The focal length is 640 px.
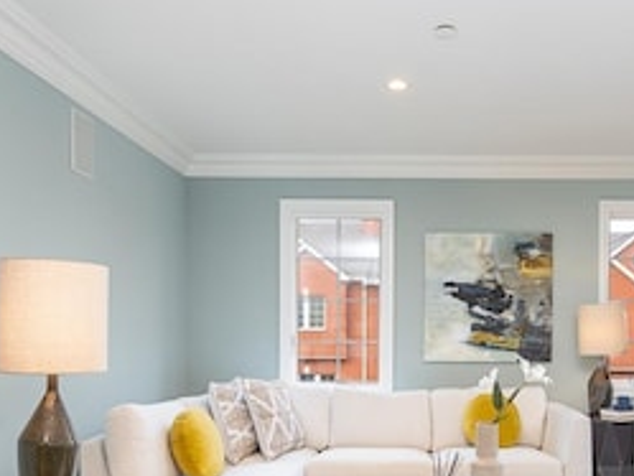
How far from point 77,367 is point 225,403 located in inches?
73.0

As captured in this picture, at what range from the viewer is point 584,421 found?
3.74 metres

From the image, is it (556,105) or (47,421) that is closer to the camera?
(47,421)

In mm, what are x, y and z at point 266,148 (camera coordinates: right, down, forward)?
(-319, -619, 5071)

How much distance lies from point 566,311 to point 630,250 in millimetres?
734

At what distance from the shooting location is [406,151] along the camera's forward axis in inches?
194

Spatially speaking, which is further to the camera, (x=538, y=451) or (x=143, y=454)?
(x=538, y=451)

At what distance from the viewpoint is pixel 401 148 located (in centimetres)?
488

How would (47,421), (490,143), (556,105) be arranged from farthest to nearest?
1. (490,143)
2. (556,105)
3. (47,421)

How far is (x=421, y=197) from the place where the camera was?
5072 mm

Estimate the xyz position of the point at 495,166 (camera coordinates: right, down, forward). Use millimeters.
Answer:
(1421, -529, 4963)

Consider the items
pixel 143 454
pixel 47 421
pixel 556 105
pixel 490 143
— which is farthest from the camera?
pixel 490 143

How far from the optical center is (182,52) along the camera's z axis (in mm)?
3446

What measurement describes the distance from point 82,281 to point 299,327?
9.79 feet

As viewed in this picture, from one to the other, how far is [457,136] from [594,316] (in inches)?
62.5

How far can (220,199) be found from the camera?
210 inches

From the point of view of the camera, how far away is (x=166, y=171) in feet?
16.4

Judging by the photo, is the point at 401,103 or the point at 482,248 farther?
the point at 482,248

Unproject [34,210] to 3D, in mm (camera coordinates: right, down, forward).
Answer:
(-1269, -92, 3303)

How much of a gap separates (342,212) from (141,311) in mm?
1684

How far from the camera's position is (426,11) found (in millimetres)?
2812

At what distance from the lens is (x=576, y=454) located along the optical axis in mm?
3694

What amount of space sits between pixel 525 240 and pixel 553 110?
128cm
